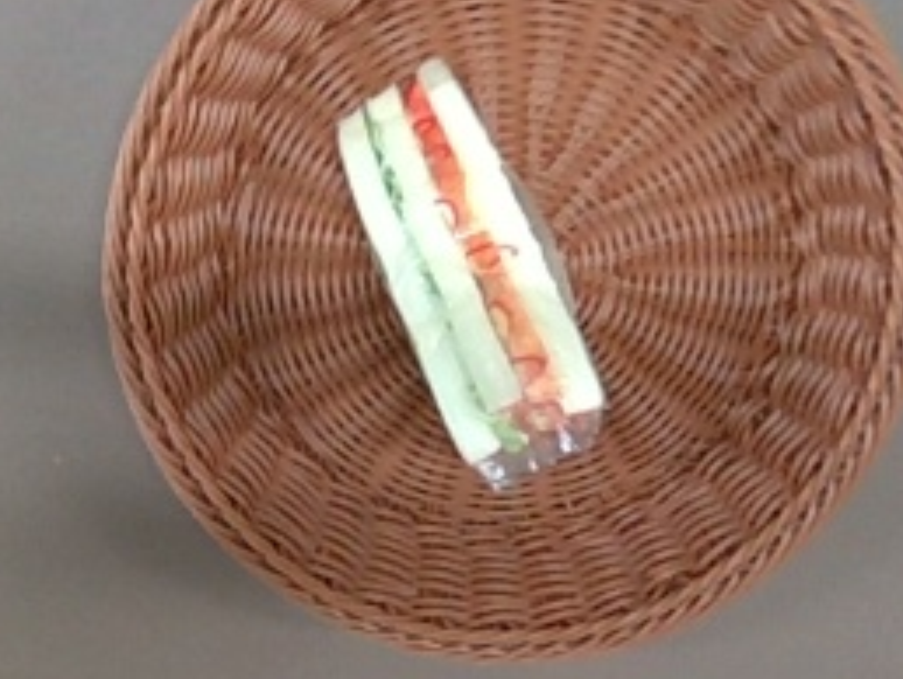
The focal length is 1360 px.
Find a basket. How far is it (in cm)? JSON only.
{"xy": [715, 96], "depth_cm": 50.3}
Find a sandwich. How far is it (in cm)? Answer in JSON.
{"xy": [467, 267], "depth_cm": 44.2}
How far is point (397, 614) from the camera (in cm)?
52.2
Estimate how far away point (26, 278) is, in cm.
54.0
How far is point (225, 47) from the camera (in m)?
0.466
